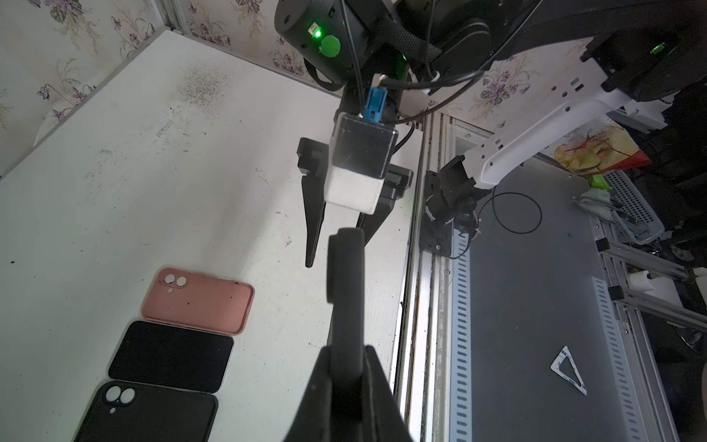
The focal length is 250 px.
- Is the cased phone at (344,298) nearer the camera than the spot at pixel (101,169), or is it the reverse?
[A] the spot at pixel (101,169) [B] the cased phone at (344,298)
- B
